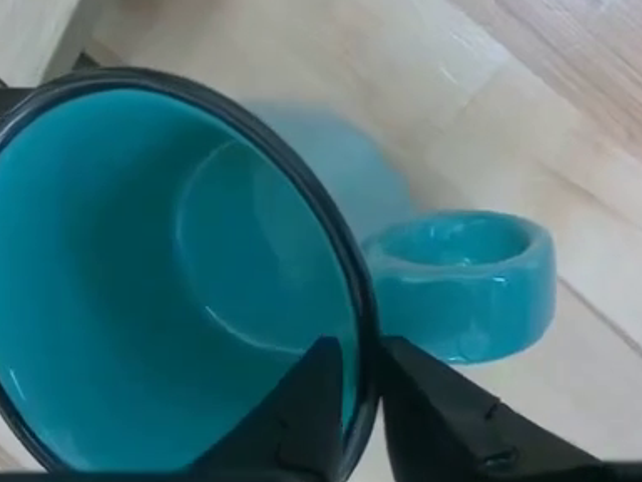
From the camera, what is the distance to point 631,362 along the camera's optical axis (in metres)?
0.191

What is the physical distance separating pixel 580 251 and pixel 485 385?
6.1 cm

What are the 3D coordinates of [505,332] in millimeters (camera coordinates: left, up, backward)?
(-40, -20, -118)

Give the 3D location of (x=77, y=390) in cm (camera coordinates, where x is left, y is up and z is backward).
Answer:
(6.4, -3.9, -13.8)

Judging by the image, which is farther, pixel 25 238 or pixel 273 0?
pixel 273 0

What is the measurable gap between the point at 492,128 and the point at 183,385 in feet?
0.424

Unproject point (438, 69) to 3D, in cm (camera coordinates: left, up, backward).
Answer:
(-3.9, 5.7, -18.5)

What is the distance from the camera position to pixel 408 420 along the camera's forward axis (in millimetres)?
82

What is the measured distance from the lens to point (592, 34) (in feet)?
0.563

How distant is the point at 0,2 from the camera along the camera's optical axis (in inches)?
6.55

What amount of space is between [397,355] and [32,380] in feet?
0.314

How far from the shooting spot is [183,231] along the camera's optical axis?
6.77 inches

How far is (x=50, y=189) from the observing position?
0.439 feet

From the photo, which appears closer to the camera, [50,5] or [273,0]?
[50,5]

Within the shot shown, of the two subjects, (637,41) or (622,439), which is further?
(622,439)

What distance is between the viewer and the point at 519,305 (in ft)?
0.391

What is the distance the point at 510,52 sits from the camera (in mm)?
178

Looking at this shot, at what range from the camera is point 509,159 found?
0.609 ft

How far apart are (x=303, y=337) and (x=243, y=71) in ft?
0.328

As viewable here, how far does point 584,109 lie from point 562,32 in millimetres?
25

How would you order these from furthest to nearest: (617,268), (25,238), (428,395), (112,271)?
(617,268) > (112,271) > (25,238) > (428,395)

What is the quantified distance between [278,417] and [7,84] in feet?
0.518

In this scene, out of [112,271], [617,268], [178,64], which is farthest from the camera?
[178,64]
